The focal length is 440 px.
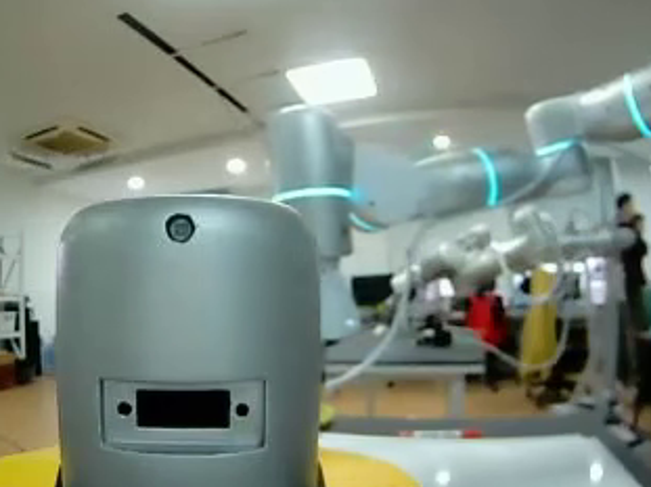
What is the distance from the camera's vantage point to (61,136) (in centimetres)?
369.7

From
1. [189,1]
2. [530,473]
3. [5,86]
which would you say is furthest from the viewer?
[5,86]

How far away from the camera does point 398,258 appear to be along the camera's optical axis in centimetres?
507.4

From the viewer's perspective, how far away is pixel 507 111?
4.014 m

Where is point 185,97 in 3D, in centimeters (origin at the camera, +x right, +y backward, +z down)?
(-111.3, -342.4, -123.8)

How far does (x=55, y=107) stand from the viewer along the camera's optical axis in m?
3.098

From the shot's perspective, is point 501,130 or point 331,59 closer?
point 331,59

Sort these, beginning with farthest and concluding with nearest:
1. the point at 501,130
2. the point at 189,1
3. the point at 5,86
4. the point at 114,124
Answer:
the point at 501,130 → the point at 114,124 → the point at 5,86 → the point at 189,1

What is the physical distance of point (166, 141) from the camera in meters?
4.267

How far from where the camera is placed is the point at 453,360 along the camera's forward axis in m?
1.561

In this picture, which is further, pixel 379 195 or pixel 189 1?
pixel 189 1

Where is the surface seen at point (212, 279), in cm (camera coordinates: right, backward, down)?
(-1.8, -7.0, 0.6)

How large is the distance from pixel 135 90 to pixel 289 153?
10.453 ft

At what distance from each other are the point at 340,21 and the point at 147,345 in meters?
2.943

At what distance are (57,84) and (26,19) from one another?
2.887 feet

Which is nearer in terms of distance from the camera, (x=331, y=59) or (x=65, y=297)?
(x=65, y=297)

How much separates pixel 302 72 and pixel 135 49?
123.9 centimetres

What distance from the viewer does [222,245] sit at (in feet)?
0.235

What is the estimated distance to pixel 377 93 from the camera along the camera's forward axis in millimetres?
3676

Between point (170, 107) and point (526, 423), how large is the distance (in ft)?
11.962

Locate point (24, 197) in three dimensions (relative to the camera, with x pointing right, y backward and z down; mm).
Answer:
(-3518, -4361, -598)

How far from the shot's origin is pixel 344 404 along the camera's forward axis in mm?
3253

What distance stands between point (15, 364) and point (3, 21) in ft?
11.351
